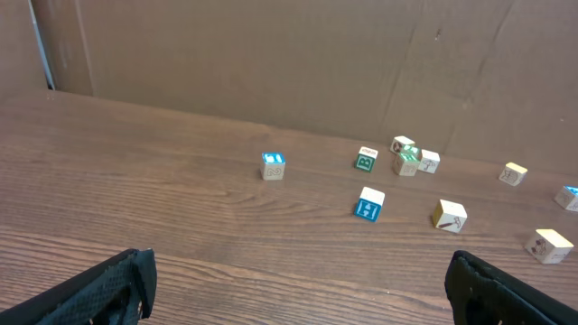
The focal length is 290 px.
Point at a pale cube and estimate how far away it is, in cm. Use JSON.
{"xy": [450, 216], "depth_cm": 38.7}
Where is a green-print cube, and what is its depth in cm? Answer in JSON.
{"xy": [368, 153], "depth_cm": 50.5}
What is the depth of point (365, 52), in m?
0.54
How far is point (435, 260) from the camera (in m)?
0.34
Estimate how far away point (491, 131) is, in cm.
60.0
